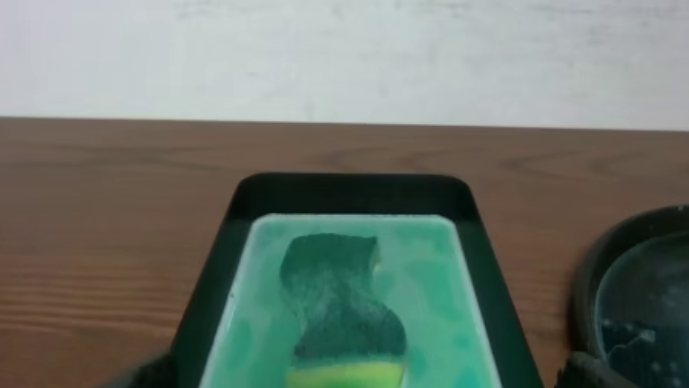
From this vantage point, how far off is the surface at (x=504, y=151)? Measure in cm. Roughly 54.3 cm
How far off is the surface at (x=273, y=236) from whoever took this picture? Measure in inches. Roughly 15.9 in
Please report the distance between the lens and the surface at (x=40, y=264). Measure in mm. Roughly 380 mm
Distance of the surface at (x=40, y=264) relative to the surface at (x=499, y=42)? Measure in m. Roughly 0.484 m
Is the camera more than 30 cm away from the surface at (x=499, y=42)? Yes
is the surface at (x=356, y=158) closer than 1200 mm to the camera Yes
